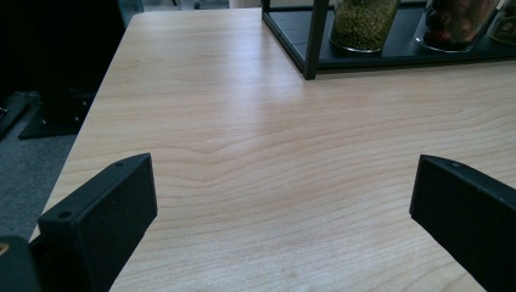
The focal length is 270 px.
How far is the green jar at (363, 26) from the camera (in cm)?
28.4
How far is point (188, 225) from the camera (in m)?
0.140
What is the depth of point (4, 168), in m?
1.025
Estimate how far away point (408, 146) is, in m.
0.190
